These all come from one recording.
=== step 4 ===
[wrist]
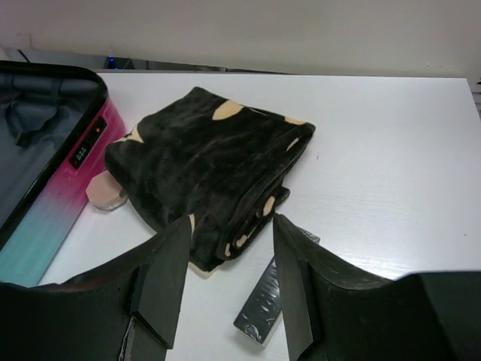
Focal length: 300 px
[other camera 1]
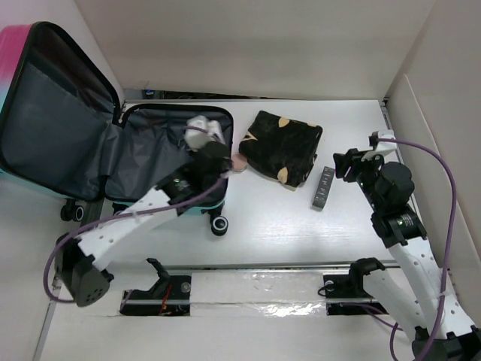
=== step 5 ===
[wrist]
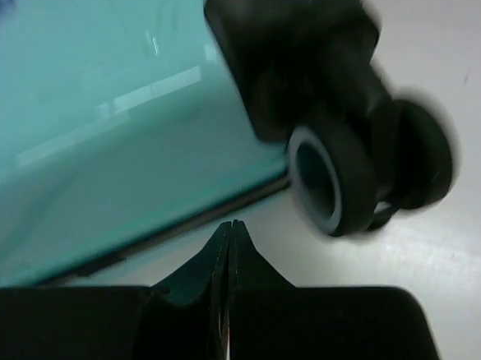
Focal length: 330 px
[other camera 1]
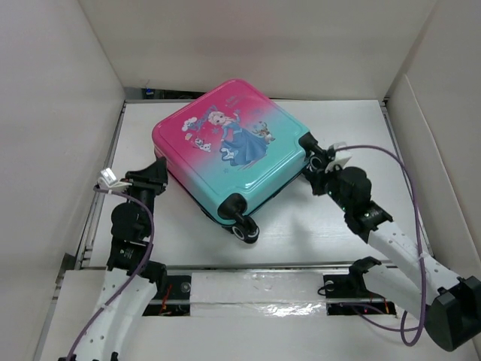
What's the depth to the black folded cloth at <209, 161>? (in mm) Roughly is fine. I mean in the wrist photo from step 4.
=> 434 millimeters
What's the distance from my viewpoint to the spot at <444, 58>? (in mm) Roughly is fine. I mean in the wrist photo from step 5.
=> 345 millimeters
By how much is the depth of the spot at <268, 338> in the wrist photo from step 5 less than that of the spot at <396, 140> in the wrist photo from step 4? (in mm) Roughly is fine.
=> 470 millimeters
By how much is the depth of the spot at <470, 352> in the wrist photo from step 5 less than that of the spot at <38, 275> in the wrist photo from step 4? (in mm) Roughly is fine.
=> 187 millimeters
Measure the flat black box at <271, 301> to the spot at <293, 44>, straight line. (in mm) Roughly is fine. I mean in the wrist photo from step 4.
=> 501 millimeters
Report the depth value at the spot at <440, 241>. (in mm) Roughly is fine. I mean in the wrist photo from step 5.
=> 276 millimeters
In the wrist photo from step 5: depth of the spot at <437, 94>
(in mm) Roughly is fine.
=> 330 millimeters
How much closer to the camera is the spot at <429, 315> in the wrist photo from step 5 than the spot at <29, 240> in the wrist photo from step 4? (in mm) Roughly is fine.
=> 144 millimeters
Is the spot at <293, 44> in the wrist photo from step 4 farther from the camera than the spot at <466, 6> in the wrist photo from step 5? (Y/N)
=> Y
